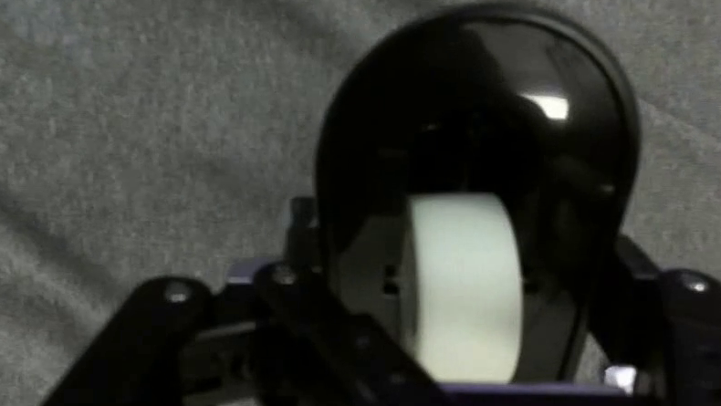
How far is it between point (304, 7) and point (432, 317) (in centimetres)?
16.5

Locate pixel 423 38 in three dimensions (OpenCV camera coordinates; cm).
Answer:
(1.3, -3.4, 13.7)

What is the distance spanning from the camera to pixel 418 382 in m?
0.090

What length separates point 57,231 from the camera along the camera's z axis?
0.263 m

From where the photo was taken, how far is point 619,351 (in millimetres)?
141

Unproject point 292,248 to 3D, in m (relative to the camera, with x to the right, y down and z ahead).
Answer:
(-0.014, 0.009, 0.139)

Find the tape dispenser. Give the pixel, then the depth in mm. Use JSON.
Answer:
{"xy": [484, 57], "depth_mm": 138}

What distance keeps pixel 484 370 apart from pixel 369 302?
2.9 cm

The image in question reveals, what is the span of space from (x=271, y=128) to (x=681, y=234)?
0.764ft

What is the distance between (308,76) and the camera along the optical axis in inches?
10.83

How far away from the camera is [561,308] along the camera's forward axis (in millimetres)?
154

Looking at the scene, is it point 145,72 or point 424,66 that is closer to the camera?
point 424,66

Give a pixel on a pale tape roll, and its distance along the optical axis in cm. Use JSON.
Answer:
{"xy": [470, 290], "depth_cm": 14.0}

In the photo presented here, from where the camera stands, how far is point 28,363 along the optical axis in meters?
0.276

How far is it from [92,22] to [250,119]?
0.232 ft

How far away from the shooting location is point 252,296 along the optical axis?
12.3 cm

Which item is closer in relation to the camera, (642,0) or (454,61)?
(454,61)

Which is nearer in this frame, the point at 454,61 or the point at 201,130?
the point at 454,61

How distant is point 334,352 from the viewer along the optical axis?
94 millimetres
